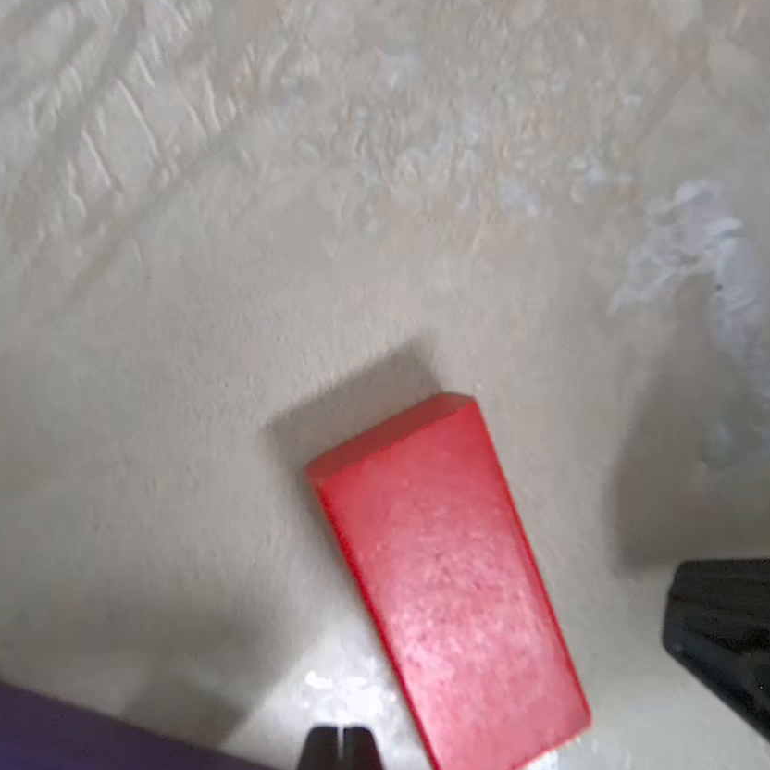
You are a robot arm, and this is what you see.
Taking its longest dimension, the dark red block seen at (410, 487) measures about 6 cm.
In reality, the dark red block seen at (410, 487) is 3 cm wide.
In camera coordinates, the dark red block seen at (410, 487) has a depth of 10 cm.
